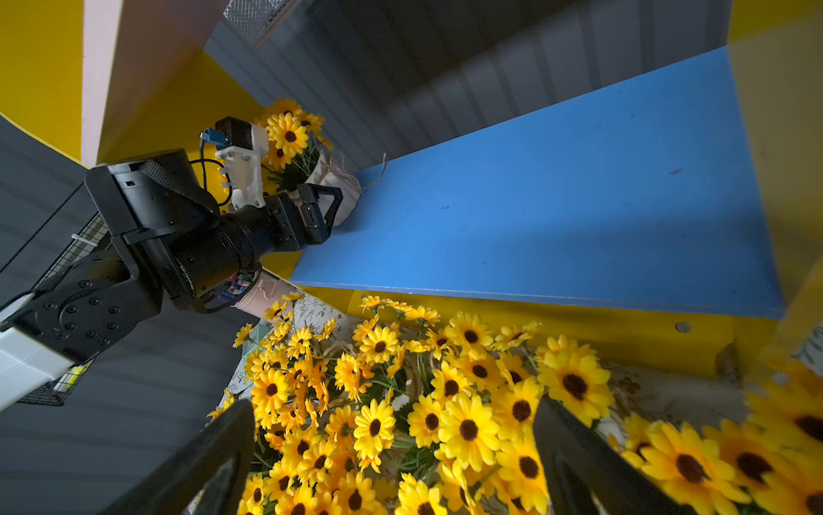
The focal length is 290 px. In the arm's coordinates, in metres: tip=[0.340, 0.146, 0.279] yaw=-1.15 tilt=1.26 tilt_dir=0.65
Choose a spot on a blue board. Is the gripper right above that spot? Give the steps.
Blue board: pixel (596, 202)
Spot straight below the gripper: (526, 469)
Gap right in the picture: about 0.100 m
Gap up in the picture: about 0.150 m
Picture right, in the arm's axes = (cos(yaw), sin(yaw)) = (cos(-1.15), sin(-1.15)) = (0.408, -0.913)
Picture up, in the arm's axes = (-sin(yaw), cos(yaw)) = (0.913, 0.408)
Move = gap right * picture right + gap up * picture up = 0.100 * (0.408, -0.913) + 0.150 * (0.913, 0.408) = (0.178, -0.030) m
New position = tip + move = (0.340, 0.146) + (0.178, -0.030) = (0.518, 0.116) m
Length of the move = sqrt(0.178^2 + (-0.030)^2) = 0.181 m
Lined up (within 0.02 m)? 0.181 >= 0.02, so no
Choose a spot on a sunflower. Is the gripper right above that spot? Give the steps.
Sunflower: pixel (572, 374)
Spot straight below the gripper: (526, 469)
Gap right in the picture: about 0.044 m
Gap up in the picture: about 0.038 m
Picture right, in the arm's axes = (cos(yaw), sin(yaw)) = (cos(-1.15), sin(-1.15)) = (0.408, -0.913)
Picture up, in the arm's axes = (-sin(yaw), cos(yaw)) = (0.913, 0.408)
Move = gap right * picture right + gap up * picture up = 0.044 * (0.408, -0.913) + 0.038 * (0.913, 0.408) = (0.053, -0.025) m
New position = tip + move = (0.340, 0.146) + (0.053, -0.025) = (0.393, 0.121) m
Length of the move = sqrt(0.053^2 + (-0.025)^2) = 0.059 m
Lined up (within 0.02 m)? 0.059 >= 0.02, so no
